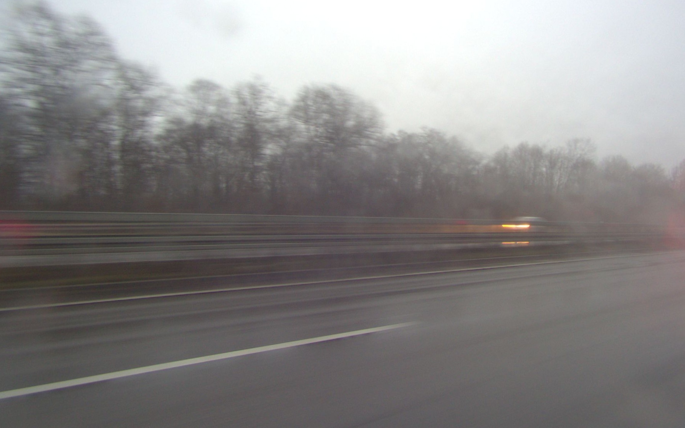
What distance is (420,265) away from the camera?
1114 centimetres

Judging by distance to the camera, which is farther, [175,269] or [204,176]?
[204,176]

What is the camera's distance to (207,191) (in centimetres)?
3739

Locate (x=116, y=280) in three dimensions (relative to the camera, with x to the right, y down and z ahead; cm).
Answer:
(-449, 127, 756)

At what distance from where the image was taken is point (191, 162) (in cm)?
3644

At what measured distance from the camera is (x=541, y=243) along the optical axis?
16.2 m

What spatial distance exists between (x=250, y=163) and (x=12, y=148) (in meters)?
22.3

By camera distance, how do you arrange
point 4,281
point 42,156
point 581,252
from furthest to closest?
point 42,156, point 581,252, point 4,281

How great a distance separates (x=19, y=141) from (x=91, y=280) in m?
37.6

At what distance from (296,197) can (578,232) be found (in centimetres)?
3141

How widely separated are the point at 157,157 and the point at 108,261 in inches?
1219

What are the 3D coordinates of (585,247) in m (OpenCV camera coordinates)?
(11.12, 1.46, 17.20)

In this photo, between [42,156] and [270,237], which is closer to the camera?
[270,237]

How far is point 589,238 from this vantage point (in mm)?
19015

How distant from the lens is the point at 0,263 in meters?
7.80

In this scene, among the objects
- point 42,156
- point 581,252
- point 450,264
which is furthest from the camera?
point 42,156

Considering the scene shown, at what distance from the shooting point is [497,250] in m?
14.0

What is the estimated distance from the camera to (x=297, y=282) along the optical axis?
8.25 metres

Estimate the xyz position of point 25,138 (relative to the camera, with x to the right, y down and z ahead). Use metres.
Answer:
(-27.62, -6.31, 33.21)

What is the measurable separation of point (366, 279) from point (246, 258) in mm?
3004

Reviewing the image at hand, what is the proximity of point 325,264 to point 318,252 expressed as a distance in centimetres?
89

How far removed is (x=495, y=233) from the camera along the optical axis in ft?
47.6

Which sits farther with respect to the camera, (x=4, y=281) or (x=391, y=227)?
(x=391, y=227)
